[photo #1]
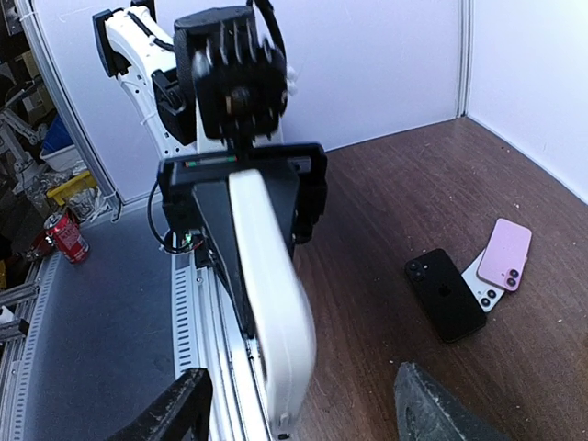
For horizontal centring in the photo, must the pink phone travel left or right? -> left
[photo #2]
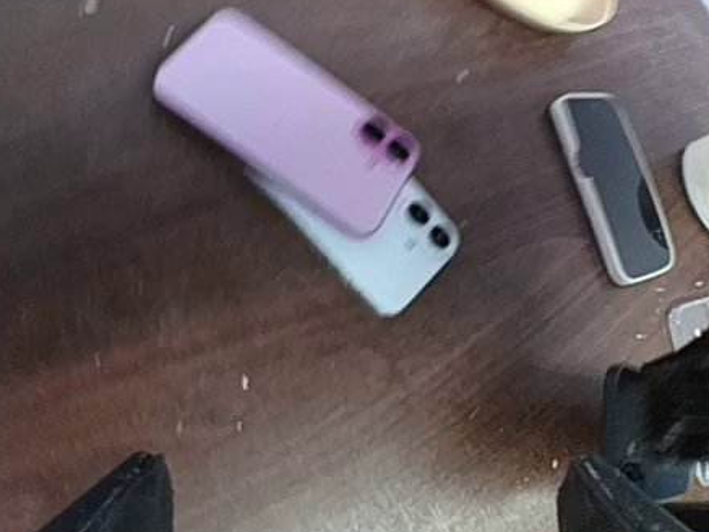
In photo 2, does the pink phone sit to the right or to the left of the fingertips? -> left
